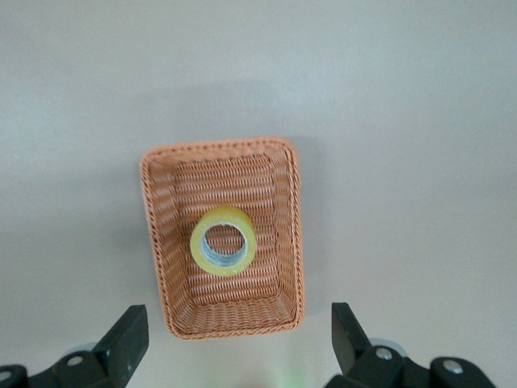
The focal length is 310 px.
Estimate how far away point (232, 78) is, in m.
0.503
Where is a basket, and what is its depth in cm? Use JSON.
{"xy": [233, 310], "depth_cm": 58.0}
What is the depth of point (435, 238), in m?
0.578
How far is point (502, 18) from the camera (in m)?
0.490
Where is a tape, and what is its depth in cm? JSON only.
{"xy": [251, 242], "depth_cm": 52.7}
